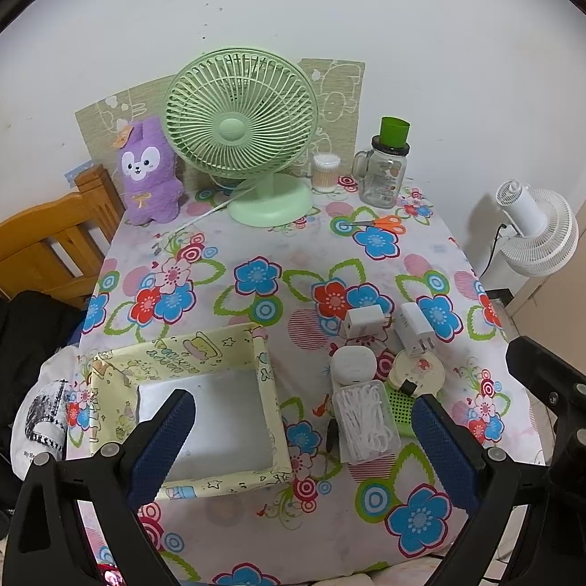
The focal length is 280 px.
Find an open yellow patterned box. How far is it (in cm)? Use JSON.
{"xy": [191, 356], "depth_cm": 28.9}
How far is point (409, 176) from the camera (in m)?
0.618
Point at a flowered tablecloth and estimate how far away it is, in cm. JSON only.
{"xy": [254, 280], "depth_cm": 42.1}
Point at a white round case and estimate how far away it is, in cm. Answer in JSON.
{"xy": [353, 364], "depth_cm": 30.9}
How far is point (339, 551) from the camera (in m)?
0.226
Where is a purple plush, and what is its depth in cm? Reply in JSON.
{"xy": [148, 174], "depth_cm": 41.7}
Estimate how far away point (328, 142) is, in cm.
52.2
